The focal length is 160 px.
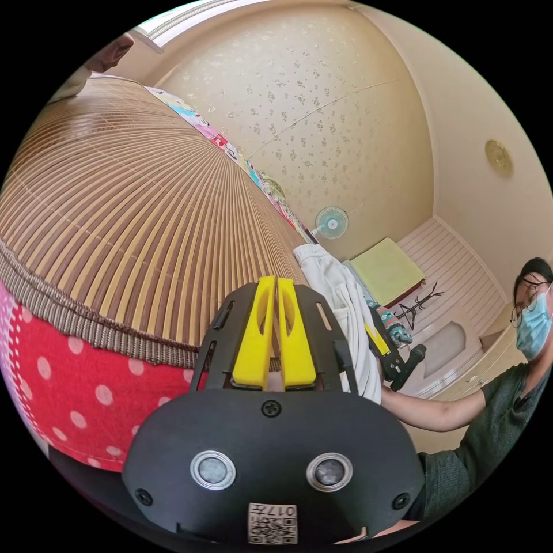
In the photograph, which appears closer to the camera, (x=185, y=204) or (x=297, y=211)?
(x=185, y=204)

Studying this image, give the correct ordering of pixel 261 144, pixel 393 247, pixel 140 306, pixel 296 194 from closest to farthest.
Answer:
pixel 140 306
pixel 261 144
pixel 296 194
pixel 393 247

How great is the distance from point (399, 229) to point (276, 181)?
2641 mm

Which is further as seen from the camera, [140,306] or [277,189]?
[277,189]

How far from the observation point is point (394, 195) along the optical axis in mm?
2034

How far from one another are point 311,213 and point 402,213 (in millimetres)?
1918

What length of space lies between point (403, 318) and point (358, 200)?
2110 millimetres

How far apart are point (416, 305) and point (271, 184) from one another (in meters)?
2.90

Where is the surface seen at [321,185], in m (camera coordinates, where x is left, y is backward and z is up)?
(-0.525, -1.801, 1.219)

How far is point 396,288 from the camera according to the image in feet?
7.69

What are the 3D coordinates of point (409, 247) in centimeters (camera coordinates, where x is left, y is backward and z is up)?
(-274.2, -271.9, 72.5)

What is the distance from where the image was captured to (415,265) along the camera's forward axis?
2.24 metres

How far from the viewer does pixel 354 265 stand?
9.575ft

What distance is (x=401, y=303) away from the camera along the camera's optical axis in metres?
2.42

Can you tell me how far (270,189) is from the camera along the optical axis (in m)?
1.32

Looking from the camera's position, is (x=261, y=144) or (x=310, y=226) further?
(x=310, y=226)

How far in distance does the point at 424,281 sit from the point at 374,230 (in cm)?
131.4

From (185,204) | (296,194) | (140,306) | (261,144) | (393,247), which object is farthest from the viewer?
(393,247)

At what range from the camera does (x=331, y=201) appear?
200.4 cm

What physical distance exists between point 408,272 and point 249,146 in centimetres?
299.1

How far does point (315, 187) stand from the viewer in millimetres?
1813

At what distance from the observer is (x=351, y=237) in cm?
256.9

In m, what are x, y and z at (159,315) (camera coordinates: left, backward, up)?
(0.078, -0.087, -0.022)
